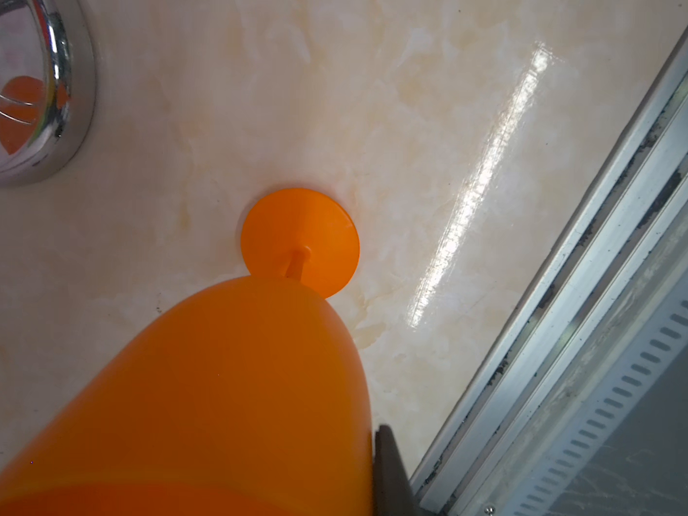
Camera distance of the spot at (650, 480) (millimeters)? 265 mm
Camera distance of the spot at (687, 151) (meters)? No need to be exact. 0.18 m
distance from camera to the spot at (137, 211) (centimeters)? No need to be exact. 22 cm
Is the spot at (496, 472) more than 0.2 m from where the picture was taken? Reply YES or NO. YES
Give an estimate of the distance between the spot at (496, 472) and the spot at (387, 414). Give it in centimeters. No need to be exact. 11 cm
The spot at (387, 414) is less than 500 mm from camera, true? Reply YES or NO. YES
